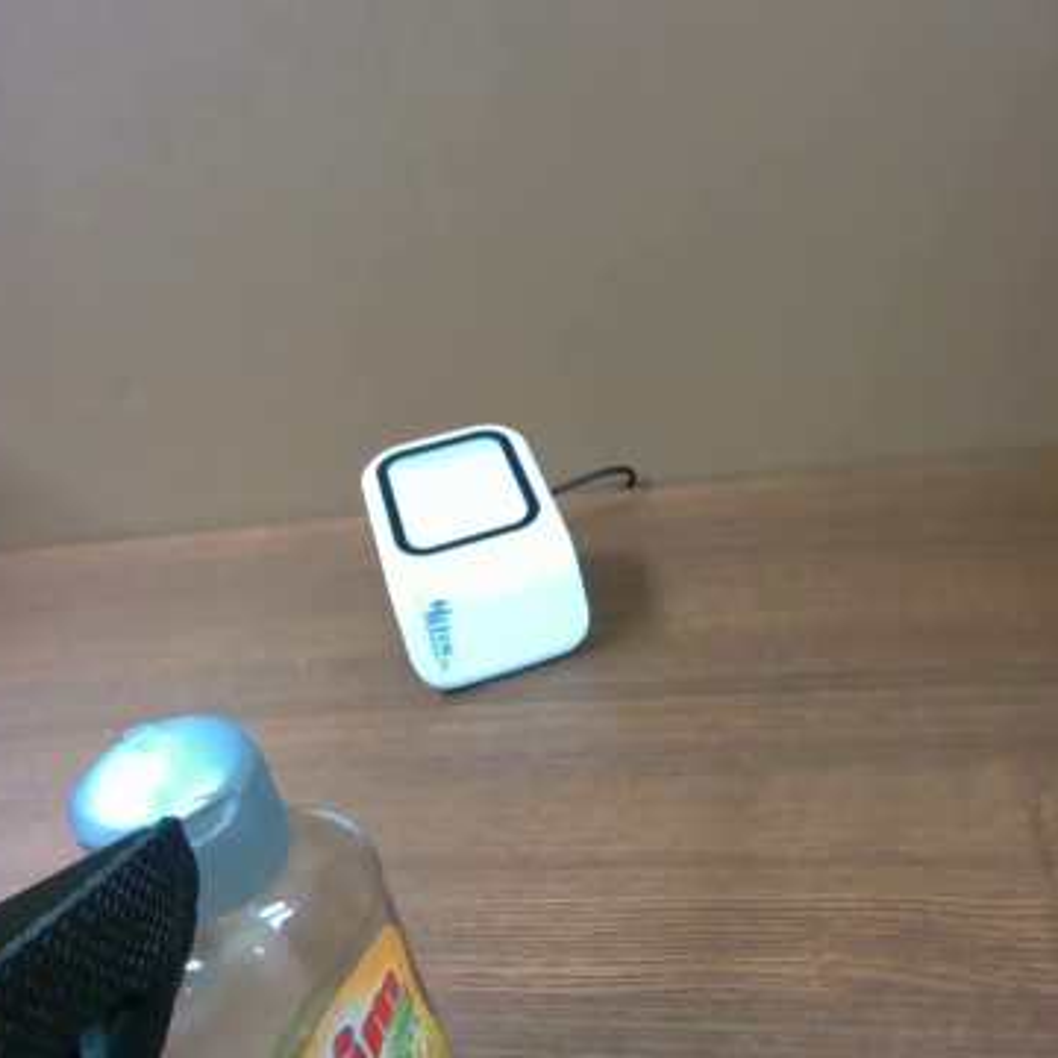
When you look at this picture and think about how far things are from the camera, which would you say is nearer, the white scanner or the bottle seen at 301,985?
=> bottle
